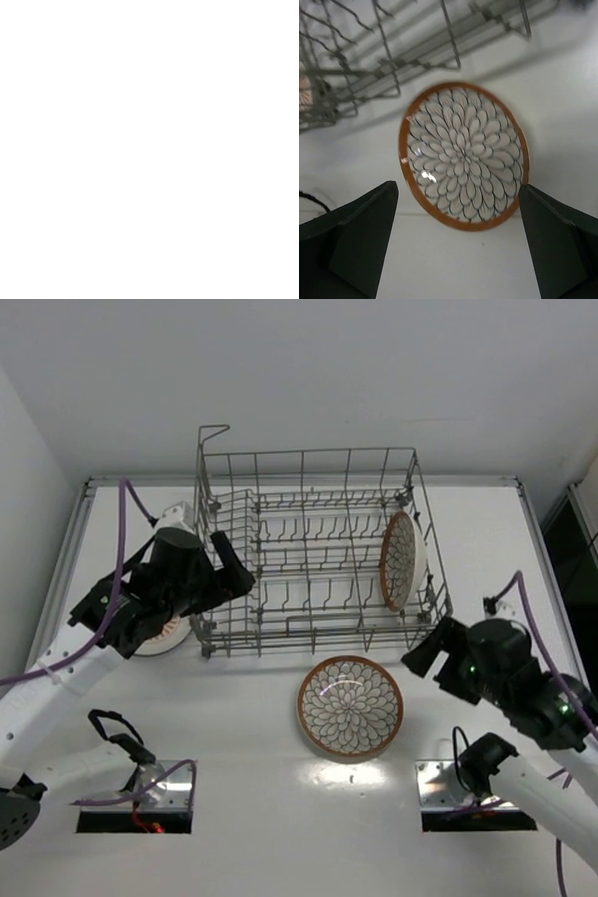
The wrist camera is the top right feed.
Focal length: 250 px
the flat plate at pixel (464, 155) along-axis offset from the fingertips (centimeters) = 14.7
